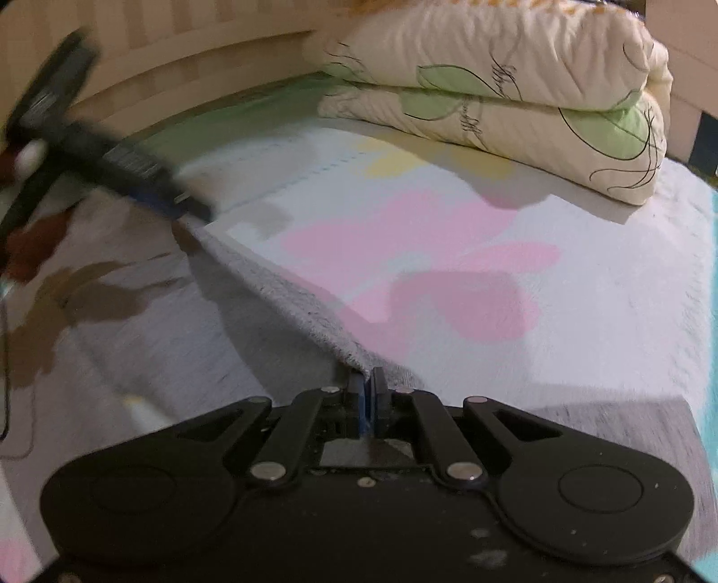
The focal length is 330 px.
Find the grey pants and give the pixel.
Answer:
(287, 296)

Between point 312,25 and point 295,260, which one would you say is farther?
point 312,25

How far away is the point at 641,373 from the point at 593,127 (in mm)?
285

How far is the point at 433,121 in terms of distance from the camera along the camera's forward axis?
0.451m

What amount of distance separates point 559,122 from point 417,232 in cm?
24.0

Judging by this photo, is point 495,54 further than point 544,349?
Yes

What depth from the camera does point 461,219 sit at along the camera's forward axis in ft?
1.098

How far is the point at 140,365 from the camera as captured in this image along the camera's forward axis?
0.225 meters

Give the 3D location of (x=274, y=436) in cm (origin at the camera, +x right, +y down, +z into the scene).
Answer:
(-2.1, 3.1, 6.8)

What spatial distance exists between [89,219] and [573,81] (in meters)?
0.723

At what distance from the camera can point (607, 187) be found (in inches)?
12.85

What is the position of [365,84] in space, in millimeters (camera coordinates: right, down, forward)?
(-4, -387, 523)

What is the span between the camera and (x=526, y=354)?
0.719 ft

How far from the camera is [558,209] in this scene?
34.2cm

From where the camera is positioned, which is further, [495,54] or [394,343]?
[495,54]

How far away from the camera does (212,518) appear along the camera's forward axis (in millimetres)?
41

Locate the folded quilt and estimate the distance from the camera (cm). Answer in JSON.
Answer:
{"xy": [516, 90], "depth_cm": 32.7}

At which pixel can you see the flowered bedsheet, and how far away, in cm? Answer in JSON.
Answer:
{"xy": [584, 314], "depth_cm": 23.8}

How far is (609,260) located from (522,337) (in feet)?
0.514

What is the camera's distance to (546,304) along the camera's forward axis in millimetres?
248
